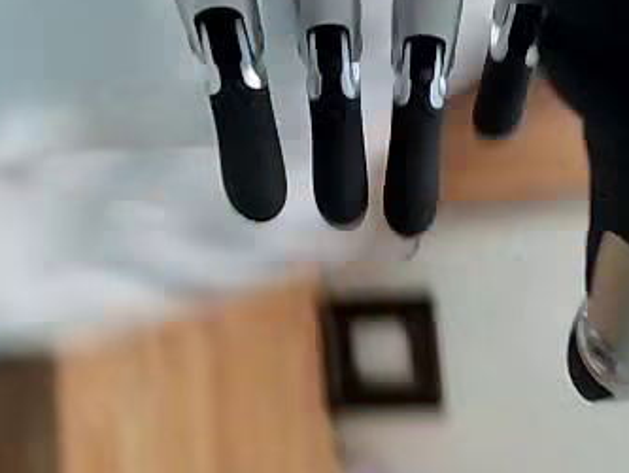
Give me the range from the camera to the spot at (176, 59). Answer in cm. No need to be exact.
About 30 centimetres
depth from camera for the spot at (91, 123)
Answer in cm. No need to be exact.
About 29 centimetres
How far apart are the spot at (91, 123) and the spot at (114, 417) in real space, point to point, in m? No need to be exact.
About 0.31 metres
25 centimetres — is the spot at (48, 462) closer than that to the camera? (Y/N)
N
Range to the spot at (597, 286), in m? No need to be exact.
About 0.12 metres
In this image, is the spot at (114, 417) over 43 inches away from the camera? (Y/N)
N
